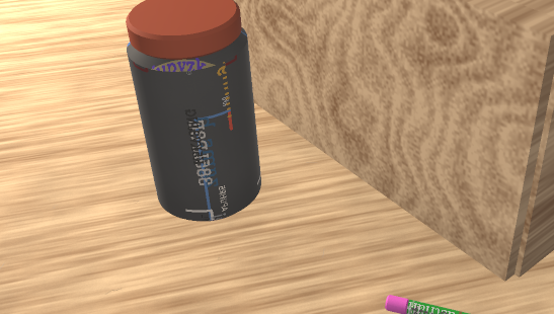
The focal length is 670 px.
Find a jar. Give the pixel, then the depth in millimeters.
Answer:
(195, 102), 393 millimeters

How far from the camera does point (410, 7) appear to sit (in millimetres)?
366

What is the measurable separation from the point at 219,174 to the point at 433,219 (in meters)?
0.140

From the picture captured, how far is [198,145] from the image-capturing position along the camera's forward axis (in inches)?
16.19

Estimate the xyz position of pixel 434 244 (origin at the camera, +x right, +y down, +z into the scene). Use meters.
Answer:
(0.100, 0.056, 0.424)

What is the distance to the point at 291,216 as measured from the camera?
1.492 ft

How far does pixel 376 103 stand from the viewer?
429mm

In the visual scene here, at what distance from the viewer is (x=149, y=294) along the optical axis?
1.343ft

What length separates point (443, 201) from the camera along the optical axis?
41.3 cm

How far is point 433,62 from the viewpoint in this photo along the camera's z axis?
1.210ft

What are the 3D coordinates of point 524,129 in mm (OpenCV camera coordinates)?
(126, -14, 334)

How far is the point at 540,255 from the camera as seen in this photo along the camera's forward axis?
403mm

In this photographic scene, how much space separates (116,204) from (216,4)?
0.531 ft
